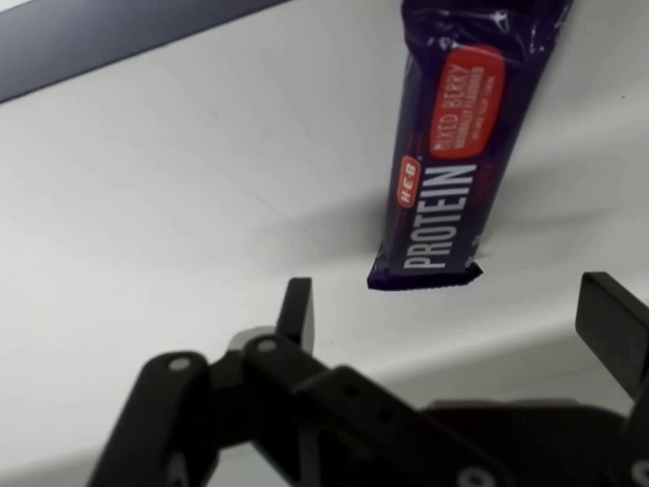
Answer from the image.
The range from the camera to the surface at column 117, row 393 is 27.4 cm.
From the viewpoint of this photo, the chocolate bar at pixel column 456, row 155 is 14.9 cm away.
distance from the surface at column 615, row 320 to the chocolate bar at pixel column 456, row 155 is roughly 6.4 cm
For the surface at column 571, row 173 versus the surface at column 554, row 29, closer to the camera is the surface at column 554, row 29.
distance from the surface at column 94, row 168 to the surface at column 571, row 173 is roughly 17.1 cm
